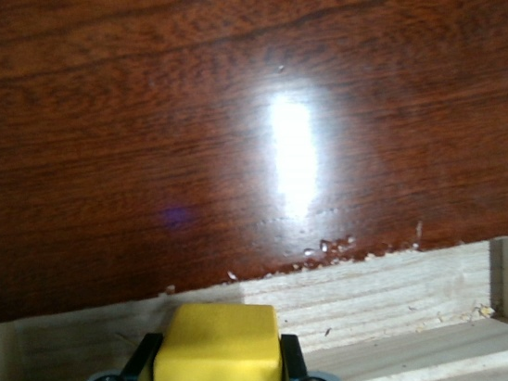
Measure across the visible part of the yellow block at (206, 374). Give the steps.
Physical size: about 4.6 cm
Edges: (154, 374), (280, 374)
Size in the image = 280 - 154 = 126 px
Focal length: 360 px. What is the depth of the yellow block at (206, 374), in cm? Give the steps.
Depth = focal length * physical size / size in the image = 360 * 4.6 / 126 = 13.1 cm
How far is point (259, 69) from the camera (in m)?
0.116
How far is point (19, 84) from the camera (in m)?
0.106
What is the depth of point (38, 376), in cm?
19.7
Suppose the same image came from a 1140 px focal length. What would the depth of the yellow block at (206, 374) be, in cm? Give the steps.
Depth = focal length * physical size / size in the image = 1140 * 4.6 / 126 = 41.6 cm
